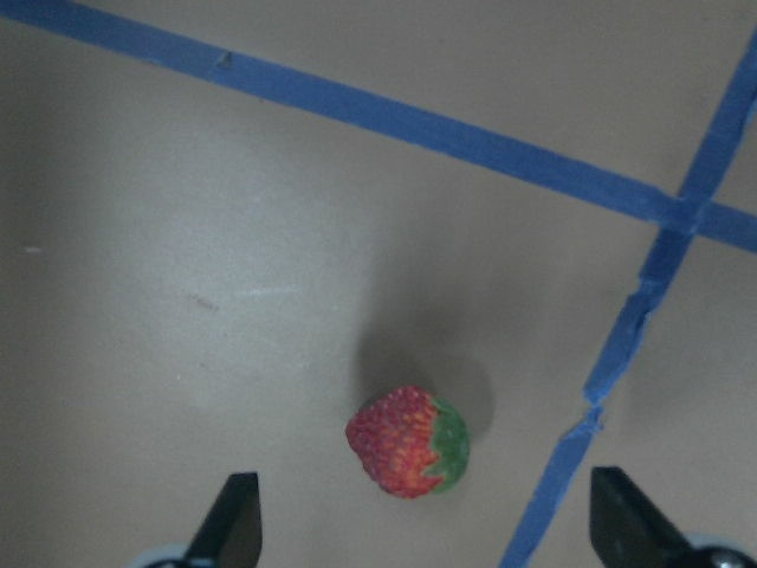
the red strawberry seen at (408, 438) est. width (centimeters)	3.2
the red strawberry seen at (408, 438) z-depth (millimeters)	153
